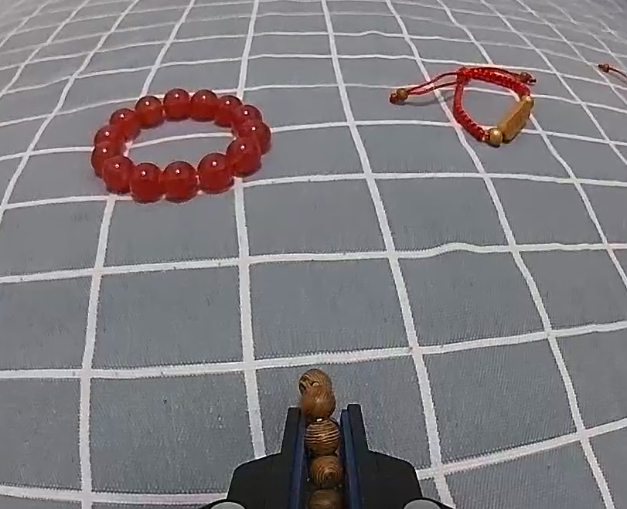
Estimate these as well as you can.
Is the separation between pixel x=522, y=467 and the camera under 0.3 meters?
Yes
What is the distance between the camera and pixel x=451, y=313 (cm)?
Roughly 15 centimeters
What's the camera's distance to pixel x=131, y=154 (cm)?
Roughly 19 centimeters
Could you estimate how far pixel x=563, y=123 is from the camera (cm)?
Roughly 23 centimeters
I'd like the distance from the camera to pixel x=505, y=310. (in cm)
Roughly 15 centimeters
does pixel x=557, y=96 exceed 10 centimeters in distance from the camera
Yes
